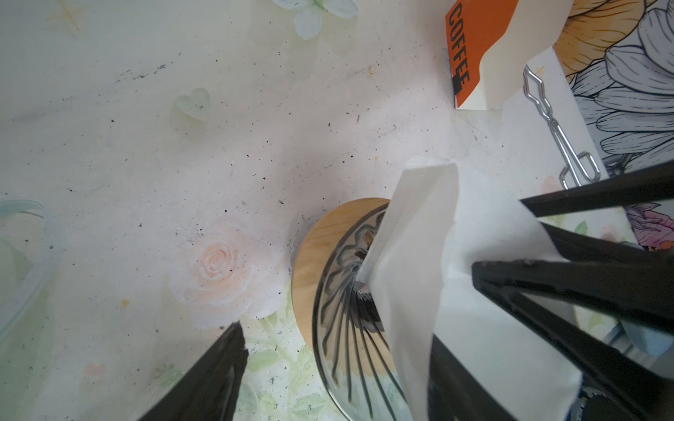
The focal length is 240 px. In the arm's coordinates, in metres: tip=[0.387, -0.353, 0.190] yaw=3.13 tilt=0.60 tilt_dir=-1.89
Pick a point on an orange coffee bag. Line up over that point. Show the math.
Orange coffee bag: at (470, 47)
Going straight down, the gripper lands at: (321, 327)
Gap right in the image: about 0.203 m
Gap up in the image: about 0.241 m
Image right, in the arm's axes = (cos(yaw), sin(yaw)) = (cos(3.13), sin(3.13)) = (-1.000, 0.012)
Image up, in the arm's axes = (-sin(yaw), cos(yaw)) = (-0.012, -1.000)
Move = gap right * image right + gap up * image up = 0.203 * (-1.000, 0.012) + 0.241 * (-0.012, -1.000) = (-0.206, -0.239) m
Target = tip + move = (0.387, -0.353) + (-0.206, -0.239) = (0.181, -0.592) m
Distance to move = sqrt((-0.206)^2 + (-0.239)^2) = 0.316 m
Lined up before moving (within 0.02 m)? 0.316 >= 0.02, so no
